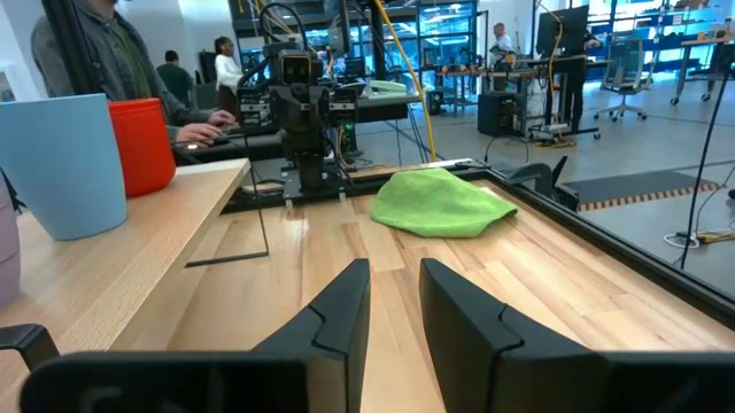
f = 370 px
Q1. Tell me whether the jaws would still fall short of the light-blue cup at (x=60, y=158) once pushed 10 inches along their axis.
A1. No.

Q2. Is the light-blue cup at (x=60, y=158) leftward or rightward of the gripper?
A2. Left.

